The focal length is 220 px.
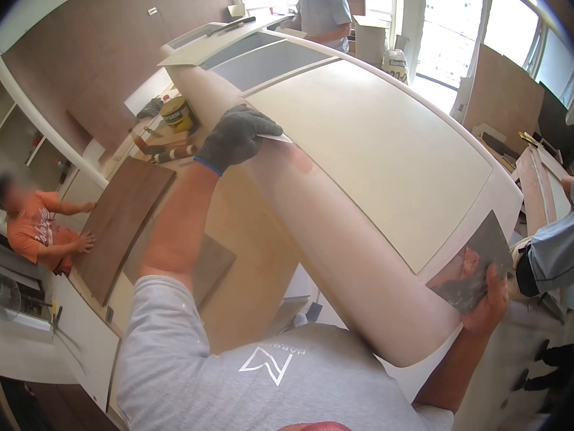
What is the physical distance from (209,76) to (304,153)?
52.1 centimetres

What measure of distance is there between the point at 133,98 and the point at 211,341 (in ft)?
7.551

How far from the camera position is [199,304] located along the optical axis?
2.227 ft

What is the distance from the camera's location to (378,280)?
0.312 meters

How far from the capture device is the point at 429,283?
0.819 feet

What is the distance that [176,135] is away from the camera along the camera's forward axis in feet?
3.368

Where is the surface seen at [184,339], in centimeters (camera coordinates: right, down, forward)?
(-12.9, 15.8, 22.5)

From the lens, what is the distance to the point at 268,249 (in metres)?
0.770

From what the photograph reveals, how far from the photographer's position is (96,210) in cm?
92.1

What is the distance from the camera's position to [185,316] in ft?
0.842

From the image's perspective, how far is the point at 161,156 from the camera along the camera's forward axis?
995 millimetres

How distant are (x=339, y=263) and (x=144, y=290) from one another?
31.0 centimetres

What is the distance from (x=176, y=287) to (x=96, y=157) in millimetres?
2064

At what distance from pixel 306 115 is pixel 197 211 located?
322 millimetres

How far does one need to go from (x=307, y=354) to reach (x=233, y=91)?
0.661 m

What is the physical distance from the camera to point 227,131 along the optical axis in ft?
1.133

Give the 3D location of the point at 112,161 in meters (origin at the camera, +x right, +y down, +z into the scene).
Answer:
(-1.587, -0.504, 1.496)

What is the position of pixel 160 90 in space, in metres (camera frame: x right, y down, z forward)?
(-1.538, -1.558, 2.071)
